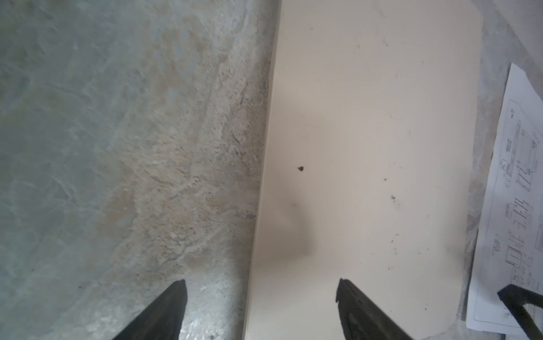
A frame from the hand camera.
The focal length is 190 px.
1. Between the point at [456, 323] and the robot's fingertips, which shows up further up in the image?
the robot's fingertips
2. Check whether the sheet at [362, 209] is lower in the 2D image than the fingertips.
no
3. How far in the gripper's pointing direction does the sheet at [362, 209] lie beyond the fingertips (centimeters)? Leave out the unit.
5.5
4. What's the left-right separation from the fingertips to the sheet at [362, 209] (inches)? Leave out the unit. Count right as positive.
+3.0
